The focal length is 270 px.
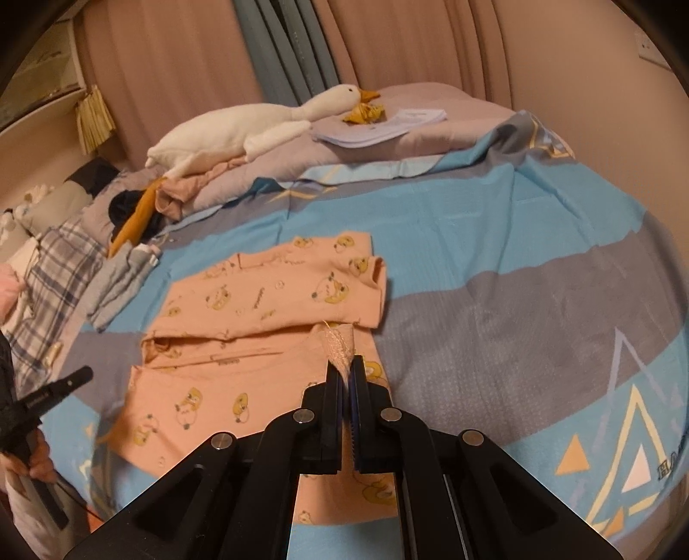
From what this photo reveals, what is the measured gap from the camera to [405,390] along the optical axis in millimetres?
197

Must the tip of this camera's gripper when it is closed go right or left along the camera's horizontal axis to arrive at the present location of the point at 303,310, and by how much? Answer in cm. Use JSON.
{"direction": "left", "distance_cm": 4.0}

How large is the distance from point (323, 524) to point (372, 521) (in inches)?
1.23

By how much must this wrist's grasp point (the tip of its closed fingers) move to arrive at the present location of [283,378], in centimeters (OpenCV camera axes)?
(-5.0, 2.9, 7.5)

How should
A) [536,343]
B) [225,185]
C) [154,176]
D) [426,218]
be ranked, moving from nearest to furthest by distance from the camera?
[536,343] → [426,218] → [225,185] → [154,176]

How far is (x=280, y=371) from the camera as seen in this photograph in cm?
21.1

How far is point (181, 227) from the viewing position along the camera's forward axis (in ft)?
2.050

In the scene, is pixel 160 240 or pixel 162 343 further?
pixel 160 240

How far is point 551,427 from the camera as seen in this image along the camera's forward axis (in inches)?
5.37

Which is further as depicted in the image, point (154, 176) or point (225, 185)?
point (154, 176)

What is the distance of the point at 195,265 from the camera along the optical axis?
431 millimetres

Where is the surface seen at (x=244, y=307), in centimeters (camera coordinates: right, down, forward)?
(-12.3, 1.3, 31.4)

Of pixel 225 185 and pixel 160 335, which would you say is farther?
pixel 225 185

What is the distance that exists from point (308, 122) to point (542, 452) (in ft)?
2.946

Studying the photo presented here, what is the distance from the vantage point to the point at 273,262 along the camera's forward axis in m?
0.365

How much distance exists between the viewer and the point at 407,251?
308 millimetres

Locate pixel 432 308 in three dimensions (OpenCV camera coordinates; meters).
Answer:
(0.084, 0.011, 0.242)

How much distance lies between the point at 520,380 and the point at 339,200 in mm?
384

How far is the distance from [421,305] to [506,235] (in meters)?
0.152

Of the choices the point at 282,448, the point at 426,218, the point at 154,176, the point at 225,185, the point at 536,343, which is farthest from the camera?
the point at 154,176

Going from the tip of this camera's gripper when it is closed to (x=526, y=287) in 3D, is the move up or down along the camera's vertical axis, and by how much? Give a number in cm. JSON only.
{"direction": "up", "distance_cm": 4.6}

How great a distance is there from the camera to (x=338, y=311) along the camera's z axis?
0.803 feet

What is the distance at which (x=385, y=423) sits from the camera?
0.075m

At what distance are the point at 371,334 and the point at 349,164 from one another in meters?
0.412

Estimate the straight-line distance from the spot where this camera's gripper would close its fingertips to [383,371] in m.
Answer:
0.094

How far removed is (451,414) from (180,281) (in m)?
0.451

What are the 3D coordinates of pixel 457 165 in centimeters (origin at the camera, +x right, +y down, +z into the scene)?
(21.7, -24.9, 42.7)
